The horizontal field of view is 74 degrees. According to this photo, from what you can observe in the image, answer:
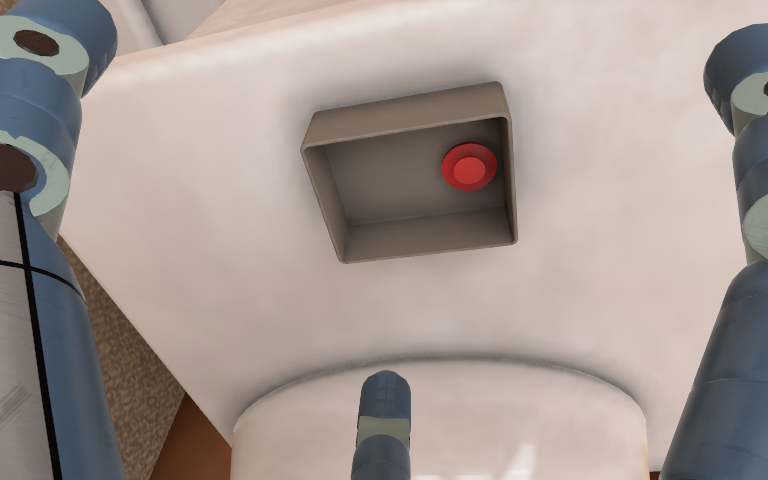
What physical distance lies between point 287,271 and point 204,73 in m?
0.197

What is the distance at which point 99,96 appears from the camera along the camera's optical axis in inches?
15.11

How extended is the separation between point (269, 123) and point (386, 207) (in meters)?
0.116

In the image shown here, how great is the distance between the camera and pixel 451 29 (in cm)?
33.6

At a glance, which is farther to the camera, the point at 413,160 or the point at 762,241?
the point at 413,160

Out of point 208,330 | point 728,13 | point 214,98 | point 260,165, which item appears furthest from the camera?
point 208,330

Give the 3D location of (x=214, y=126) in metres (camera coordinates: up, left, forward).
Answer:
(0.088, 0.131, 0.394)

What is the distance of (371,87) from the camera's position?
36.6 centimetres

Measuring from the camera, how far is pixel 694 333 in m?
0.508

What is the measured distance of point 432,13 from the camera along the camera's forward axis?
1.089ft

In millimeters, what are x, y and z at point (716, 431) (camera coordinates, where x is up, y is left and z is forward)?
(-20, -35, 53)

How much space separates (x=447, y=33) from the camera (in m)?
0.338

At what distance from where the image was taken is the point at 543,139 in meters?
0.383

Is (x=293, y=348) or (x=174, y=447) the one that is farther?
(x=174, y=447)

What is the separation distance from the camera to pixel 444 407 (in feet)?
1.671

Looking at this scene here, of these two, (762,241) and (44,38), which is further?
(44,38)

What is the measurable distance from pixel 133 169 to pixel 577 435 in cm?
47.6

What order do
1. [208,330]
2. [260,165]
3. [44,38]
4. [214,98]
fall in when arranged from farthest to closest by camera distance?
[208,330]
[260,165]
[214,98]
[44,38]

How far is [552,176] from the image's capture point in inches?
15.86

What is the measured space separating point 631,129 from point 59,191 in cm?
38.5

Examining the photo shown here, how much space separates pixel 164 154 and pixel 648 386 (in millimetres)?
549

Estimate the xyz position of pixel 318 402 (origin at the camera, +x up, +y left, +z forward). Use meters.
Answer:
(-0.177, 0.071, 0.555)

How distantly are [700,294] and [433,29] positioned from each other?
35.1 cm
